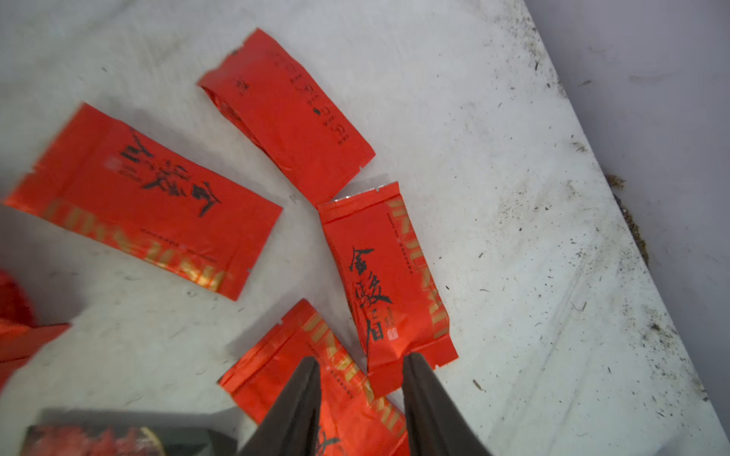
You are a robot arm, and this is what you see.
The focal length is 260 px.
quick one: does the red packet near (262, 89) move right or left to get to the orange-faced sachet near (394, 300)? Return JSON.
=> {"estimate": "right"}
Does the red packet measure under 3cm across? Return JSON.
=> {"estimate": false}
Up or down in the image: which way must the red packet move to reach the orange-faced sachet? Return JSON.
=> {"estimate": "down"}
